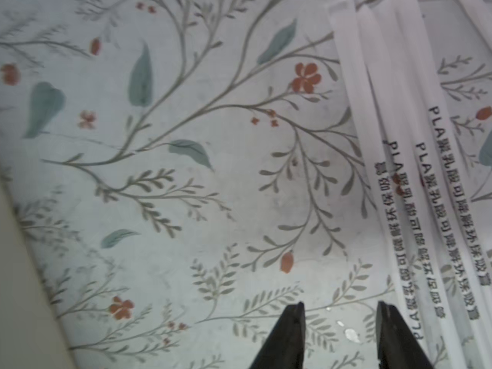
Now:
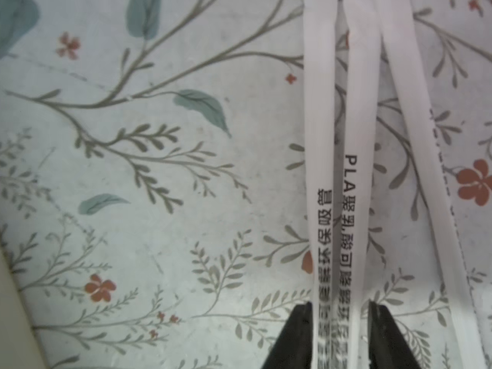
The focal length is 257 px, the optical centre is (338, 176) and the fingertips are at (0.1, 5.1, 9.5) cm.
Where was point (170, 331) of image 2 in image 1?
[180, 337]
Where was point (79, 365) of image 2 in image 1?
out of view
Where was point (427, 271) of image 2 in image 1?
[381, 258]
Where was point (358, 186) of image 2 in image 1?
[316, 196]
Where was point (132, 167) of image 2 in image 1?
[140, 205]
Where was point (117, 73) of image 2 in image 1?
[124, 135]
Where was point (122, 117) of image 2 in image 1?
[130, 167]
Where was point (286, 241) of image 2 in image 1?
[265, 249]
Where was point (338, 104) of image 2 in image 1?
[293, 135]
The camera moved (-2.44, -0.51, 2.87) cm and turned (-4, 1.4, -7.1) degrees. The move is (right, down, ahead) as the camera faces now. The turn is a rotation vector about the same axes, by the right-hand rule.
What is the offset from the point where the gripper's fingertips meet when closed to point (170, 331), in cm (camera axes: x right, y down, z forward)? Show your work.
Match in image 1: (180, 337)
Lens distortion: small
Without the rotation = (180, 337) rotated by (4, -1.4, 7.1) degrees = (160, 295)
Parallax in y = 295 - 331 = -36 px
Pixels from centre = 295 - 176 = 119 px
Depth = (focal length × move down - pixels from centre × move ahead) / parallax = (257 × (-0.51) - 119 × 2.87) / (-36) = (-131.07 - 341.53) / (-36) = -472.6 / (-36) = 13.1 cm
Right of the camera ≈ -8.6 cm
Down from the camera ≈ 7.4 cm
Offset = (right, down, depth) - fingertips = (-8.6, 7.4, 13.1) - (0.1, 5.1, 9.5) = (-8.7, 2.3, 3.6) cm
Is that point where the fingertips would close? no
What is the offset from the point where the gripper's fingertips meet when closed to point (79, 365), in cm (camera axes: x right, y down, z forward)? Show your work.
Match in image 1: out of view, so can't triangulate
Depth by eye ≈ 12.8 cm
Right of the camera ≈ -13.0 cm
Down from the camera ≈ 8.9 cm
Offset = (right, down, depth) - fingertips = (-13.0, 8.9, 12.8) - (0.1, 5.1, 9.5) = (-13.1, 3.8, 3.3) cm
Is that point where the fingertips would close? no
